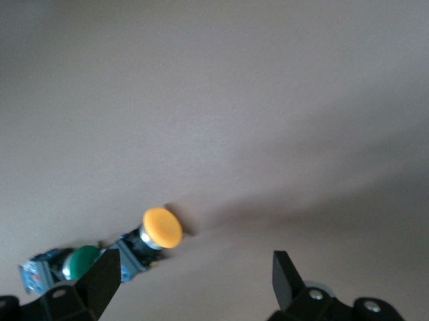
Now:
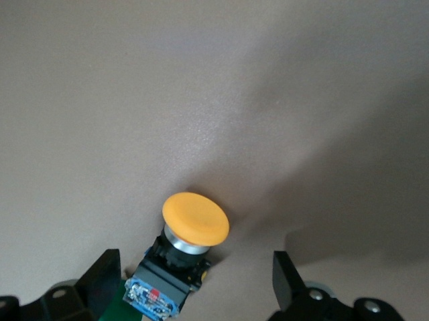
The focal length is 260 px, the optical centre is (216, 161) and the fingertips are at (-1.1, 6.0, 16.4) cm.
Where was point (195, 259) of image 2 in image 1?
[153, 252]
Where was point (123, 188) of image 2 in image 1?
[119, 188]
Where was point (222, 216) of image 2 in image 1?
[178, 230]
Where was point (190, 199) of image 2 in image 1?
[162, 214]
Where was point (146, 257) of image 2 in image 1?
[121, 239]
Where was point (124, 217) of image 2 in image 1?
[114, 207]
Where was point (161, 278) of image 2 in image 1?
[126, 256]
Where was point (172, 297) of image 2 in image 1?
[129, 270]
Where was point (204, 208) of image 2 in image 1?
[169, 223]
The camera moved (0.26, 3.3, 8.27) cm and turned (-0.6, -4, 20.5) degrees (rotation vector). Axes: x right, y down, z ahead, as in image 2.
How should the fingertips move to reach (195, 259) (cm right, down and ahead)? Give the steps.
Match in image 1: (153, 252)
Lens distortion: small, but there's too little parallax to triangulate reliably
Depth: about 14.4 cm
Right of the camera = (x - centre x) * depth / focal length = (195 - 216) * 14.4 / 260 = -1.2 cm
Down from the camera = (y - centre y) * depth / focal length = (259 - 161) * 14.4 / 260 = 5.4 cm
Offset = (right, down, depth) - fingertips = (-1.2, 5.4, 14.4) - (-1.1, 6.0, 16.4) = (-0.1, -0.6, -2.0) cm
Is that point where the fingertips would close? yes
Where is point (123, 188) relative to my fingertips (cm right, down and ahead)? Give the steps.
Match in image 1: (119, 188)
Lens distortion: small
With the camera's turn undone = (119, 188) rotated by (0.6, 4, -20.5) degrees = (154, 213)
Shift in x = 154 - 123 = 31 px
Pixels from centre = 154 - 216 = -62 px
Depth = (focal length * move right - pixels from centre * move ahead) / shift = (260 * 0.26 - (-62) * 8.27) / 31 = (67.6 - (-512.74)) / 31 = 580.34 / 31 = 18.7 cm
Right of the camera = (x - centre x) * depth / focal length = (123 - 216) * 18.7 / 260 = -6.7 cm
Down from the camera = (y - centre y) * depth / focal length = (188 - 161) * 18.7 / 260 = 1.9 cm
Offset = (right, down, depth) - fingertips = (-6.7, 1.9, 18.7) - (-1.1, 6.0, 16.4) = (-5.6, -4.1, 2.3) cm
Is that point where the fingertips would close? no
